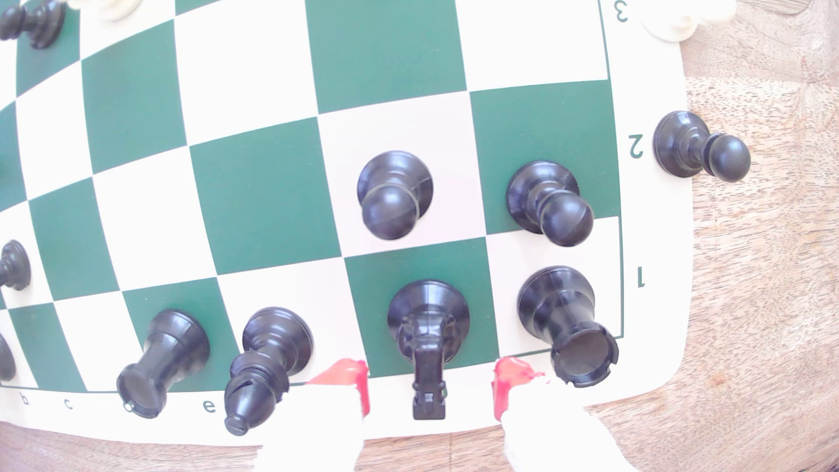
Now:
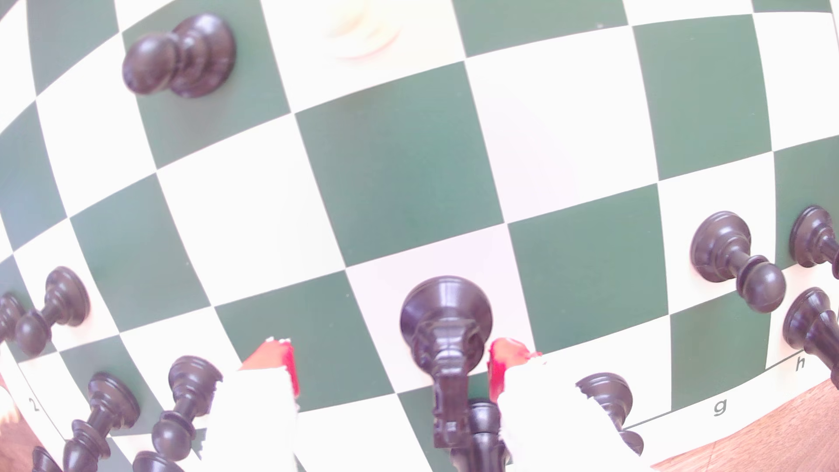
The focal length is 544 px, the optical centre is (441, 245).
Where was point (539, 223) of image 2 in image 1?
[210, 149]
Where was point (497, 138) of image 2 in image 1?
[184, 77]
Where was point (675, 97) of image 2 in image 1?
[337, 35]
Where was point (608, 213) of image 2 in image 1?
[267, 143]
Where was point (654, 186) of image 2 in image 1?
[313, 120]
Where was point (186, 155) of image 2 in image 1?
[27, 92]
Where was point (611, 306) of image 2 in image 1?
[277, 236]
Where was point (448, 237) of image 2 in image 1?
[148, 156]
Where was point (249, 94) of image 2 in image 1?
[60, 51]
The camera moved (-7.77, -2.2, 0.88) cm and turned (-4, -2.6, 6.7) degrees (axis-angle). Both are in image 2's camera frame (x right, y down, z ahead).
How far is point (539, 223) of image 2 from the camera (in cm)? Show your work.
Match in image 1: (210, 149)
Lens distortion: too large to triangulate
Estimated depth: about 11.7 cm
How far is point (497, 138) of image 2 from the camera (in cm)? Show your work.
Match in image 1: (184, 77)
Lens distortion: too large to triangulate
Estimated depth: about 11.0 cm
